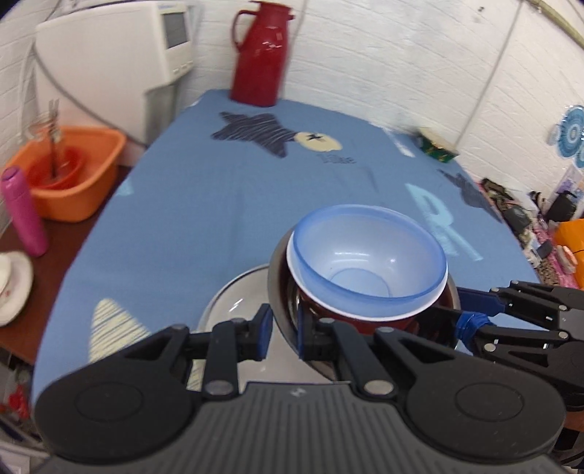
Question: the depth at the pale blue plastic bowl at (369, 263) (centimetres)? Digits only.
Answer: 20.6

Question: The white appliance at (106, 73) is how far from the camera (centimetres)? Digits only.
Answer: 42.0

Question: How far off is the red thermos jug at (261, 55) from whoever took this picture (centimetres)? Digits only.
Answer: 56.3

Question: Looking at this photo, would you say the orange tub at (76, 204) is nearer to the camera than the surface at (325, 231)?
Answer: no

